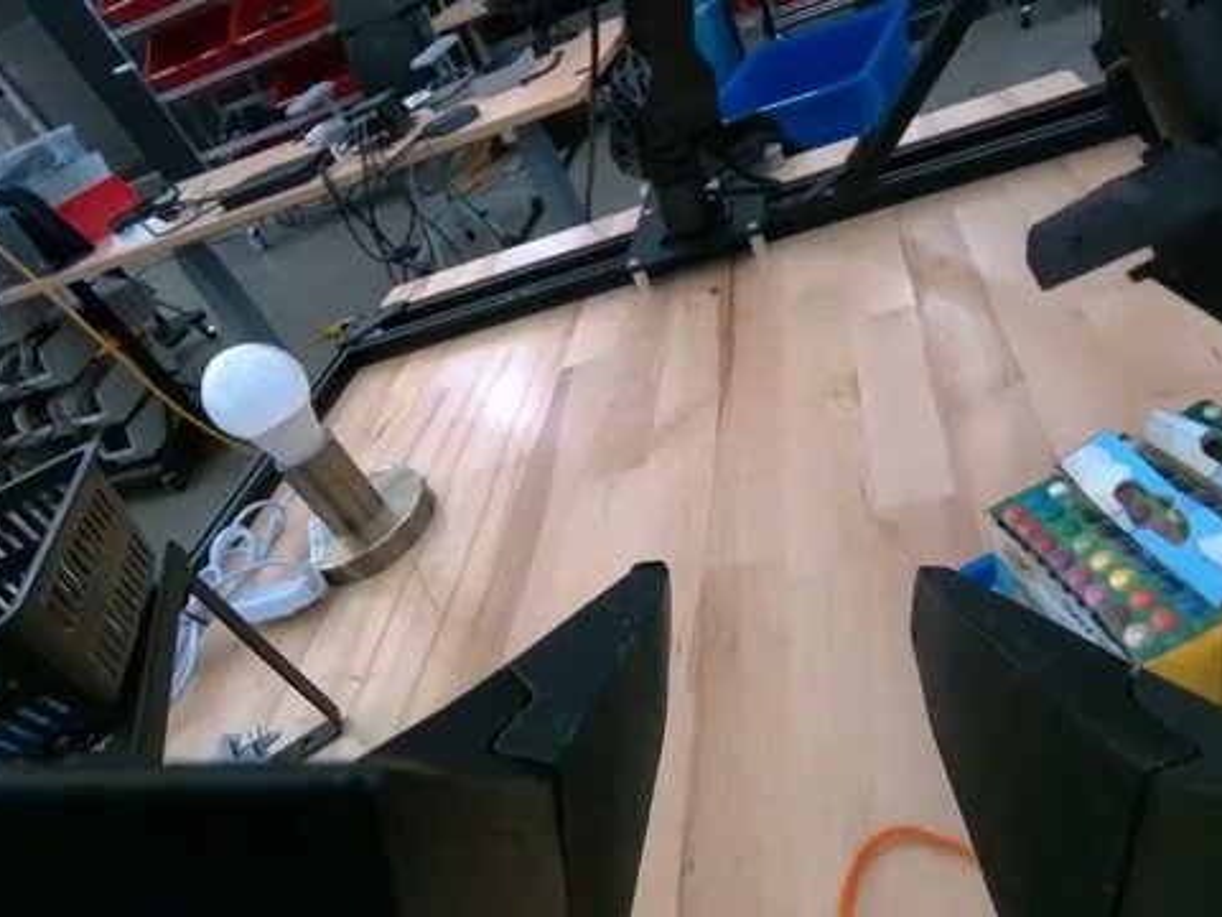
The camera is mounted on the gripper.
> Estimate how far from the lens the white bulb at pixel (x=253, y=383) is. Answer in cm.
48.0cm
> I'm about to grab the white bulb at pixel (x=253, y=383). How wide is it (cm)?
7.6cm
